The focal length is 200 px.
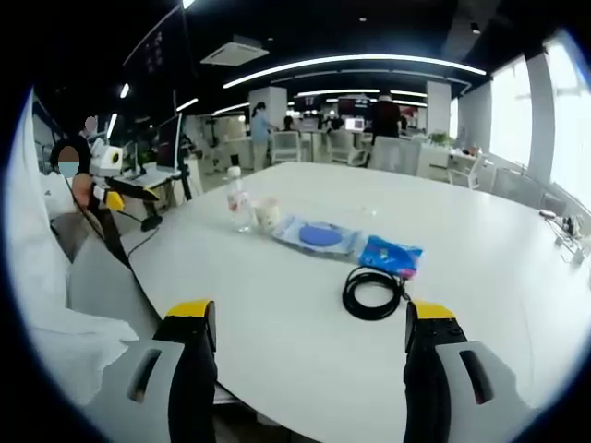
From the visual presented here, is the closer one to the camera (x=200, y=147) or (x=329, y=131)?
(x=329, y=131)

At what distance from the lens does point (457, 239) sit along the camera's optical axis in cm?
44.0

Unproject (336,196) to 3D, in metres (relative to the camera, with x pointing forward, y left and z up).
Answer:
(0.747, -0.115, 0.072)

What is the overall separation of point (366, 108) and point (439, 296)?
11.877ft

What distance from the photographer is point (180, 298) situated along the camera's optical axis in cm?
30.3

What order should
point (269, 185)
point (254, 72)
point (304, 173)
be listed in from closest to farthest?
point (269, 185) < point (304, 173) < point (254, 72)

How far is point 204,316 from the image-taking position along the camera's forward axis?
8.0cm

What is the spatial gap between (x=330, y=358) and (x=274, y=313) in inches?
4.77

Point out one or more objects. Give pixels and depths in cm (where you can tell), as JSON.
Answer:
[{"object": "packet", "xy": [391, 255], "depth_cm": 39.4}, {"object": "bag", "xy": [319, 236], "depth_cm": 47.8}, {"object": "cable", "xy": [372, 292]}, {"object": "cup", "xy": [268, 214], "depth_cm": 48.3}]

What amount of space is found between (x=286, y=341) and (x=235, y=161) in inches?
200.15

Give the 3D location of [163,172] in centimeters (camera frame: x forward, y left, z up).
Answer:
(71.9, 66.7, 19.9)

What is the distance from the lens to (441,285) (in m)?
0.310

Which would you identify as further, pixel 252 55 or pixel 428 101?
pixel 428 101

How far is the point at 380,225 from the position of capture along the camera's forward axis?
1.766 feet

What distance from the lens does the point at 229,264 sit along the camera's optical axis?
16.04 inches

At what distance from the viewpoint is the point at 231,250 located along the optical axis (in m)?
0.455

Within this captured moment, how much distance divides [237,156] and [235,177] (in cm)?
466.3

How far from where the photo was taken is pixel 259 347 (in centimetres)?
23.4
